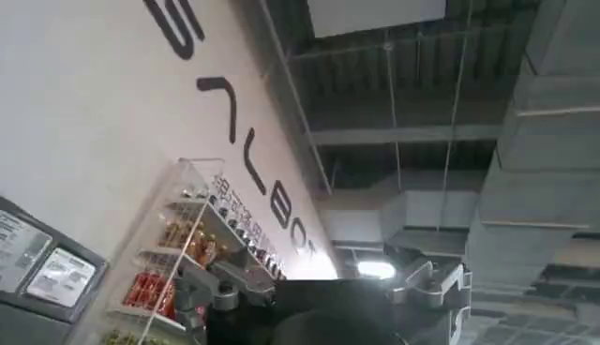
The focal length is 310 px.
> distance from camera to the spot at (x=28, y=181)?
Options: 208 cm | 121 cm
121 cm
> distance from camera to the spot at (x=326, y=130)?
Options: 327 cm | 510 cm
327 cm
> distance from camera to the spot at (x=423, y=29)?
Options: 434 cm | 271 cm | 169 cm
271 cm
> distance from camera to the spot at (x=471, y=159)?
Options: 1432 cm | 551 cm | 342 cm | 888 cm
342 cm
